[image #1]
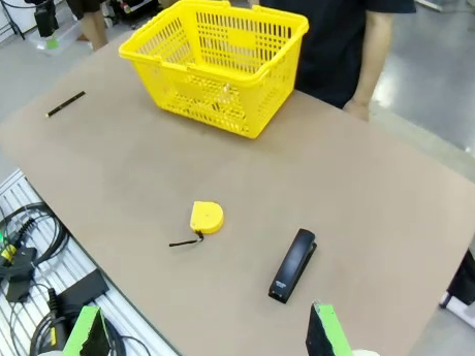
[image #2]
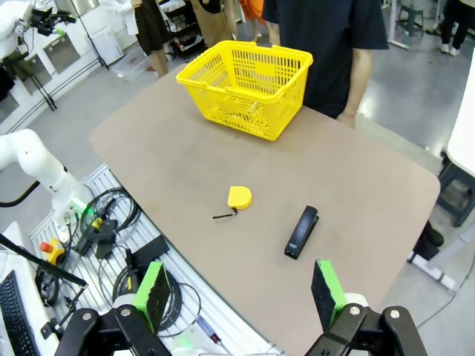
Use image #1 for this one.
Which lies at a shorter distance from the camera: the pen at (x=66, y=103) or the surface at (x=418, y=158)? the surface at (x=418, y=158)
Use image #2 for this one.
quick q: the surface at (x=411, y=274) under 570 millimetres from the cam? no
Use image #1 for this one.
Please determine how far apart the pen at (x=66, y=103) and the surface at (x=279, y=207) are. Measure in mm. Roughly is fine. 698 millimetres
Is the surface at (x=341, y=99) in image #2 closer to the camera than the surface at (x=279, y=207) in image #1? no
